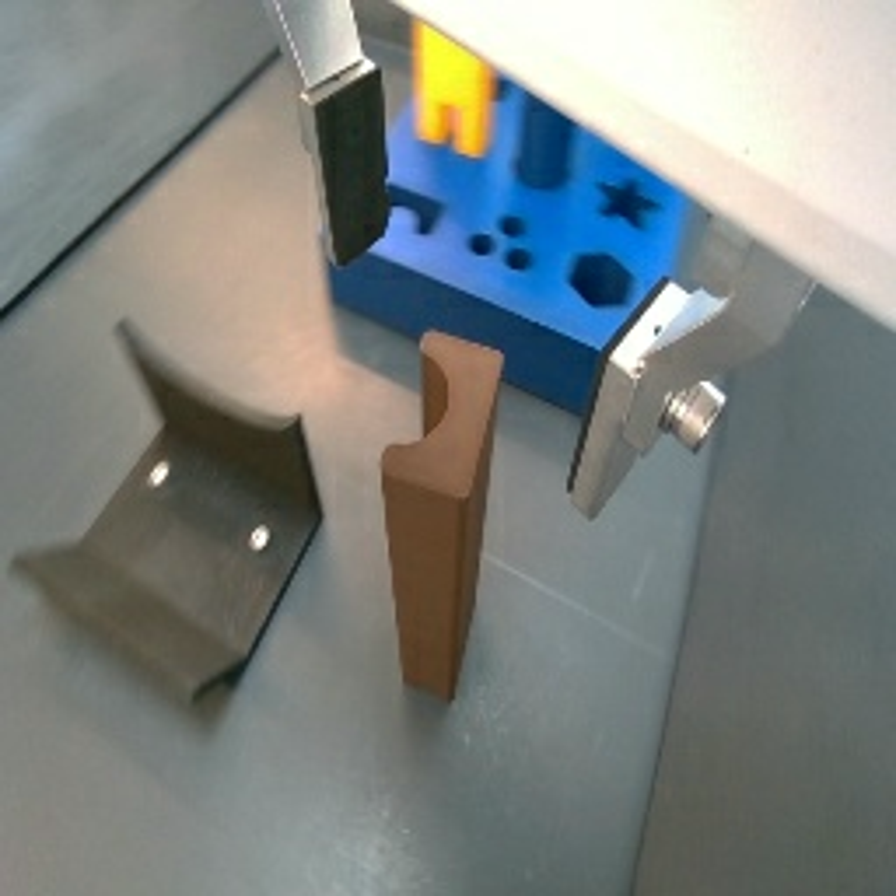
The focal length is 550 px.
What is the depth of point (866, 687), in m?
0.217
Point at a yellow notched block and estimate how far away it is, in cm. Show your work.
Pixel: (453, 89)
Edge pixels: (414, 89), (491, 89)
Size in the image = 491 - 414 = 77 px
Real size ≈ 5.8 cm
Depth = focal length * real size / size in the image = 550 * 5.8 / 77 = 41.4 cm
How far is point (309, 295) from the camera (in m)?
0.419
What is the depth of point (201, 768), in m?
0.270
